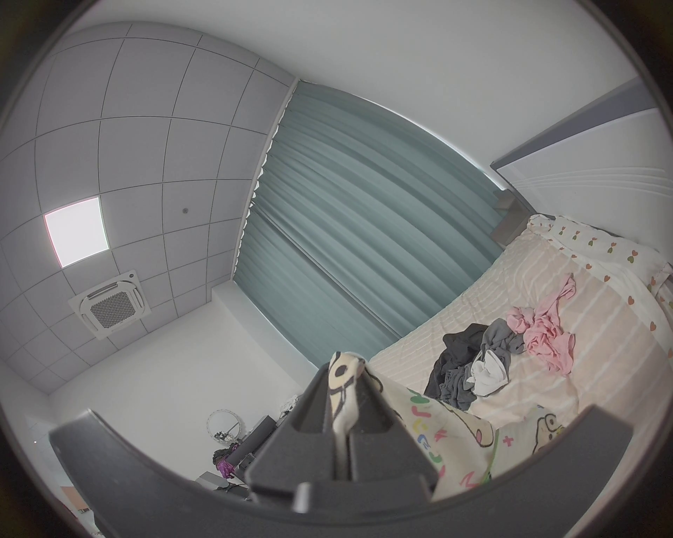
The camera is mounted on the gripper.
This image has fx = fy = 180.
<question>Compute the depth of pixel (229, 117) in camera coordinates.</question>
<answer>126.2cm.</answer>
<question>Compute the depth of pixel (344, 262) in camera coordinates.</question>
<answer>192.5cm.</answer>
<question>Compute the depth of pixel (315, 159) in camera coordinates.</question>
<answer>168.4cm.</answer>
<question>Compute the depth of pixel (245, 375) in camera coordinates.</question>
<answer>244.1cm.</answer>
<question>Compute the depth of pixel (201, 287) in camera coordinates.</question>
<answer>260.8cm.</answer>
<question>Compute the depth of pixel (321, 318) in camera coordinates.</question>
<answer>236.7cm.</answer>
